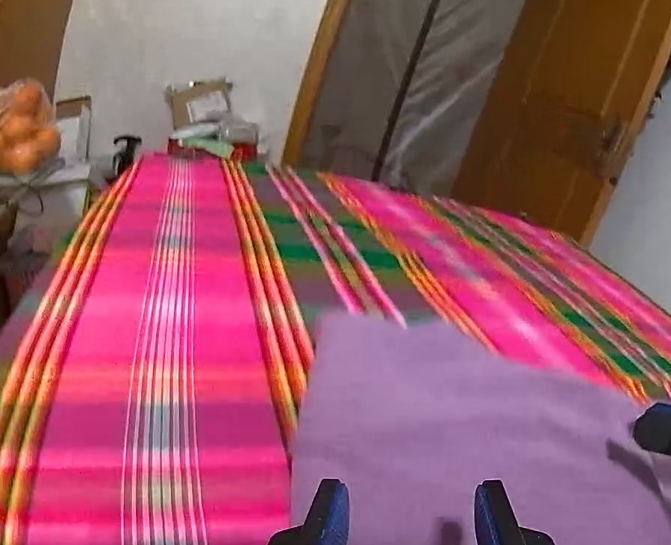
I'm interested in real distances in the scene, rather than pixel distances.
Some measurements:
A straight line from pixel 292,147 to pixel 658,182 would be 128.5 cm long.
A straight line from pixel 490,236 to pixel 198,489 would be 54.3 cm long.
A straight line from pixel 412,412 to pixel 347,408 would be 2.9 cm long.
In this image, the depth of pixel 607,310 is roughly 48.2 cm.
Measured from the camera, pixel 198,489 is 16.4 cm away.
